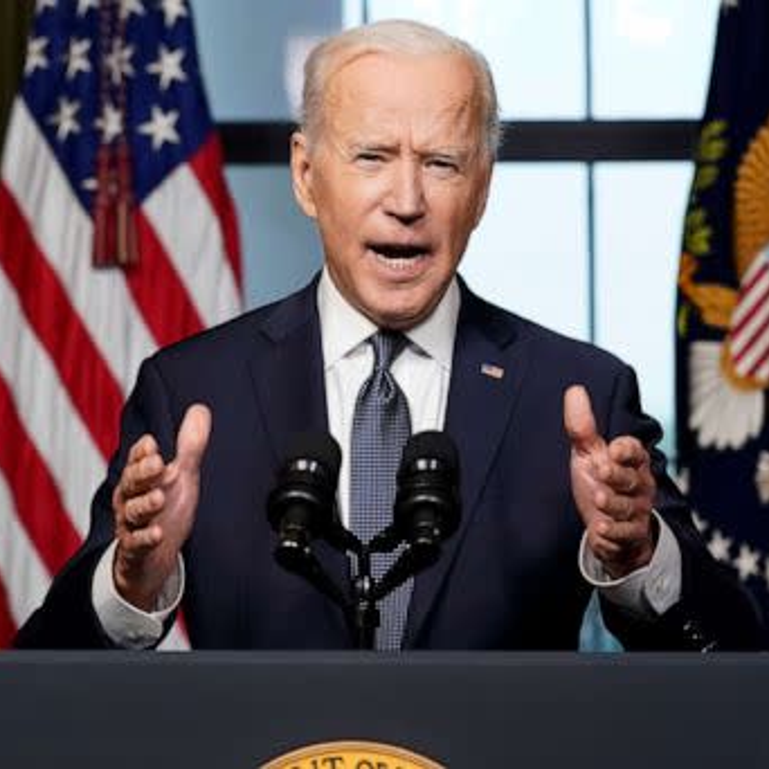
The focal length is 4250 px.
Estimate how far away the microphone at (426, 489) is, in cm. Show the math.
Opposite edges: (433, 431), (424, 563)
True size across the view ~ 12.6 cm
Size in the image = sqrt((433 - 424)**2 + (563 - 431)**2) = 132 px
Depth = focal length * true size / size in the image = 4250 * 12.6 / 132 = 405.7 cm
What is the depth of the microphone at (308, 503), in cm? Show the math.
Opposite edges: (302, 437), (304, 572)
True size across the view ~ 12.8 cm
Size in the image = sqrt((304 - 302)**2 + (572 - 437)**2) = 135 px
Depth = focal length * true size / size in the image = 4250 * 12.8 / 135 = 403.0 cm
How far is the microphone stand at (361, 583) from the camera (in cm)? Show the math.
Opposite edges: (274, 554), (438, 554)
True size across the view ~ 15.8 cm
Size in the image = 438 - 274 = 164 px
Depth = focal length * true size / size in the image = 4250 * 15.8 / 164 = 409.5 cm
